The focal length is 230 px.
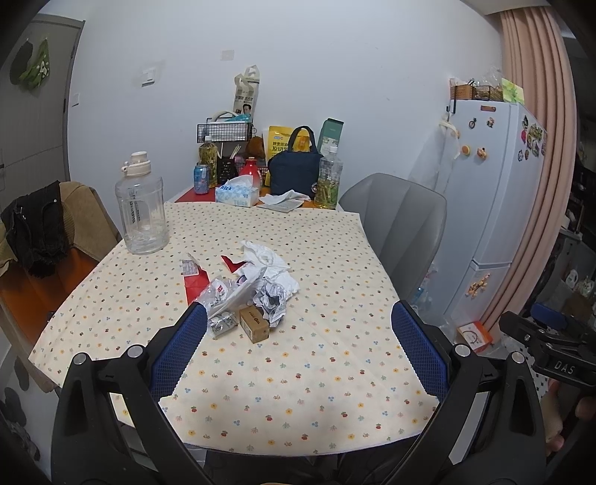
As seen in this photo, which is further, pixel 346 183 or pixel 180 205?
pixel 346 183

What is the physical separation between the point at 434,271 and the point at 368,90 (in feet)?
3.737

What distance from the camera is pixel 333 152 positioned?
2.569 feet

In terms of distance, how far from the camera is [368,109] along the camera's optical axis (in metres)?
1.065

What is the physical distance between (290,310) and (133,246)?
0.387 metres

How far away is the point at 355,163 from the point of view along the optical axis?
1204 millimetres

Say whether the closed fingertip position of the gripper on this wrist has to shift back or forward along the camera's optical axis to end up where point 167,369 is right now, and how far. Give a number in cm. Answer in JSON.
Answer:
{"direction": "back", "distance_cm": 6.5}

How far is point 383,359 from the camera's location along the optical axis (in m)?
0.293

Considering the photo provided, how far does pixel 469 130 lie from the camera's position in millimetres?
893

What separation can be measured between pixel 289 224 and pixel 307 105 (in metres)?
0.745

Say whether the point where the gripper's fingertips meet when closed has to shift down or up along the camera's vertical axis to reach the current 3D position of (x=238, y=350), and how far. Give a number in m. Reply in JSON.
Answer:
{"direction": "down", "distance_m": 0.121}

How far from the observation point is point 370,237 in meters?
0.931

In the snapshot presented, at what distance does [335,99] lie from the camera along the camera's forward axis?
103.9cm

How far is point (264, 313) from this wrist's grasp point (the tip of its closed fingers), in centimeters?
19.8

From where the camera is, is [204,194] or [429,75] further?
[429,75]

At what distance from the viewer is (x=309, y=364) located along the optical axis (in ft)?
0.922

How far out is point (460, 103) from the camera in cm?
91.2

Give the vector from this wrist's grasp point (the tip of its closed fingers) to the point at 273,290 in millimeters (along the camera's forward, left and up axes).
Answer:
(202, 35, -41)

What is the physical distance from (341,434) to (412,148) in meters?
1.394

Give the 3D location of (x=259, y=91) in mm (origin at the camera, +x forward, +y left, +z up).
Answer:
(995, 197, 756)

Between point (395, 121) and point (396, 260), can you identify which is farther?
point (395, 121)

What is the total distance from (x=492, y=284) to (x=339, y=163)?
1.199 meters

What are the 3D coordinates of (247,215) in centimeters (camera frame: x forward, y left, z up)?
(70.6, 15.6, 7.4)

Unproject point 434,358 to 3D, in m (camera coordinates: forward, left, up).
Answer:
(0.064, -0.050, -0.044)

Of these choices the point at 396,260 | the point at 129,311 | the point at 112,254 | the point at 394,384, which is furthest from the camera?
the point at 396,260

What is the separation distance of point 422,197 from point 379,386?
2.407 ft

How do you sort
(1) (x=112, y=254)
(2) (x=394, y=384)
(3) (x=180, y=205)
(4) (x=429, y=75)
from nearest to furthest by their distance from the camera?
(2) (x=394, y=384) < (1) (x=112, y=254) < (3) (x=180, y=205) < (4) (x=429, y=75)
